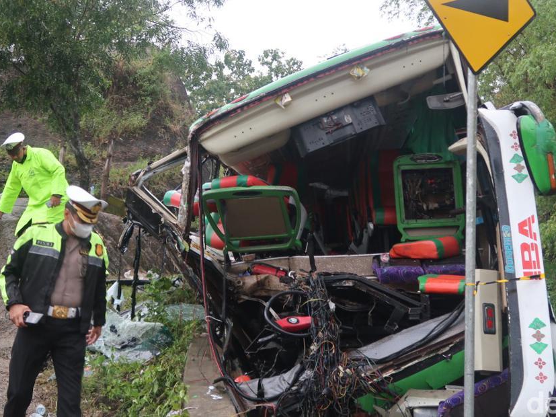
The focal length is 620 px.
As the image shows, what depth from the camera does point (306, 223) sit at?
6415 millimetres

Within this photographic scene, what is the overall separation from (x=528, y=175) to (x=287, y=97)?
183 cm

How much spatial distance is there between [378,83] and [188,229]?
207 centimetres

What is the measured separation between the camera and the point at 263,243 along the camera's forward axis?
5920 millimetres

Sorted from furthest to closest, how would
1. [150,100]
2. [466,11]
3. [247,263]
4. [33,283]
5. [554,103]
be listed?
[150,100] → [554,103] → [247,263] → [33,283] → [466,11]

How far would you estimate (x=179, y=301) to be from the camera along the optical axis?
813 centimetres

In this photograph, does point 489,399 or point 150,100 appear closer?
point 489,399

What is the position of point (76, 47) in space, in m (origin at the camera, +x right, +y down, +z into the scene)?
(-2.94, -2.36, 9.17)

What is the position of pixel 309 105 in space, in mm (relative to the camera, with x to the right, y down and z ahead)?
(240, -778, 4736)

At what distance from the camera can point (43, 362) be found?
4117 millimetres

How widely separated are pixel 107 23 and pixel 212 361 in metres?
6.01

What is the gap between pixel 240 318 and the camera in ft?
19.2

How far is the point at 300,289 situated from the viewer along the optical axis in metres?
4.94

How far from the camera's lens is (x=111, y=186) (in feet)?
54.7

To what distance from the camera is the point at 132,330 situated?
6754mm

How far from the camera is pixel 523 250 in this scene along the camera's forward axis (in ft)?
11.6

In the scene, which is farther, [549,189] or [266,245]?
[266,245]

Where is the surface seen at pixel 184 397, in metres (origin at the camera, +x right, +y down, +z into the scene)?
(-0.70, 1.41, 4.66)

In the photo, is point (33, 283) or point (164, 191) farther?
point (164, 191)

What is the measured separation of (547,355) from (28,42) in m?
8.09

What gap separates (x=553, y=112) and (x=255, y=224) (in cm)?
1125

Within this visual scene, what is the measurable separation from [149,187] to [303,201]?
11.0 metres

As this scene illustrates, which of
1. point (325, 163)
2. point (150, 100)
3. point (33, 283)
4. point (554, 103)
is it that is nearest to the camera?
point (33, 283)
